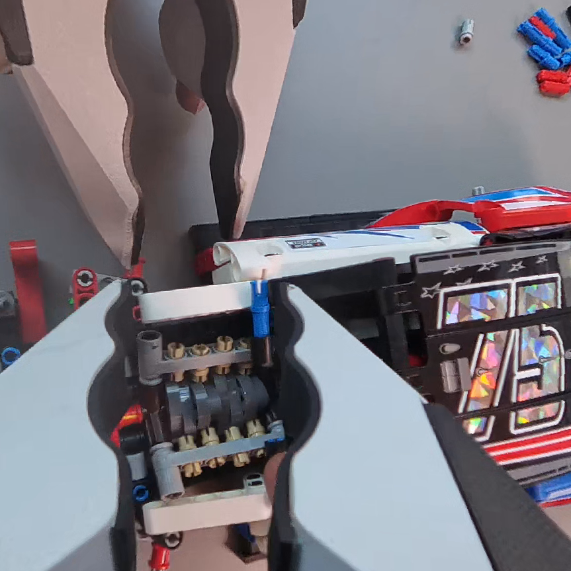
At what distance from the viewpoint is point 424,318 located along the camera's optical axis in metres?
0.158

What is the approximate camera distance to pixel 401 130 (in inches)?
9.96

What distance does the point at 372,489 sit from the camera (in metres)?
0.076

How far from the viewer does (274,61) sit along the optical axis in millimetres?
159

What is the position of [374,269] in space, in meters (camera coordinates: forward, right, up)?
(0.158, 0.024, 0.003)

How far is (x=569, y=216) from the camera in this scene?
0.216 metres

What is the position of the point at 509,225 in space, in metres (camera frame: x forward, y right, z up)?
(0.206, 0.077, 0.019)

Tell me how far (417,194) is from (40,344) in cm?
19.2

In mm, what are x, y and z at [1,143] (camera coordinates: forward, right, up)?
(179, -100, 49)

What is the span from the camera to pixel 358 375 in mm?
101

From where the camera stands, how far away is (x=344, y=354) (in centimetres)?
10.7

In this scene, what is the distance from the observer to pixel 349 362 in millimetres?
104

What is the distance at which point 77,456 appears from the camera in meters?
0.075
